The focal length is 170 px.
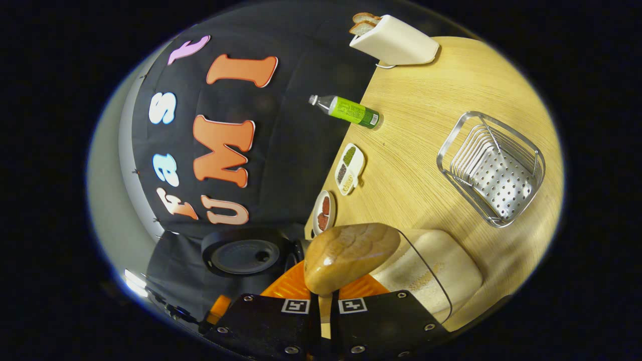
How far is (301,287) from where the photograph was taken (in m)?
0.085

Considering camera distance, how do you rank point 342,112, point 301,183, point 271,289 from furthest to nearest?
point 301,183
point 342,112
point 271,289

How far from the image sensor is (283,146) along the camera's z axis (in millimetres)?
660

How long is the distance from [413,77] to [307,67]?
15.38 inches

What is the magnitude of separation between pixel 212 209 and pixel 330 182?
70.7cm

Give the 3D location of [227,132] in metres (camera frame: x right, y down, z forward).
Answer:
(-0.397, -0.247, 0.561)

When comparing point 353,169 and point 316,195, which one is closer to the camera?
point 353,169

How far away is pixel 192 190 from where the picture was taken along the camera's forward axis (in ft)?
2.192

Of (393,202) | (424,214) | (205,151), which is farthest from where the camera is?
(205,151)

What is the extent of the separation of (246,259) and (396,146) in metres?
0.514

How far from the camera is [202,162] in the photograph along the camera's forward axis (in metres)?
0.603

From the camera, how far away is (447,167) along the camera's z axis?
0.623 feet

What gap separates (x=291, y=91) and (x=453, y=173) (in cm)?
59.3

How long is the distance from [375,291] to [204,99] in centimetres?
79.3

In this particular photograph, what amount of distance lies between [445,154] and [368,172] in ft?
0.784

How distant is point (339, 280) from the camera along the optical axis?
7.3 cm

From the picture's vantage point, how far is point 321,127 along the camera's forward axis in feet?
2.068

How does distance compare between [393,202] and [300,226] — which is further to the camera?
[300,226]

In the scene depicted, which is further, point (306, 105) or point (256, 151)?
point (256, 151)

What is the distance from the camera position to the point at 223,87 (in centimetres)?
43.3

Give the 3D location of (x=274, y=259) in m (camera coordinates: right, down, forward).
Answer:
(-0.138, 0.251, 0.405)

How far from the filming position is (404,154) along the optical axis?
0.971 ft

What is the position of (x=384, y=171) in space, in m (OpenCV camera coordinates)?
(0.148, -0.033, 0.355)
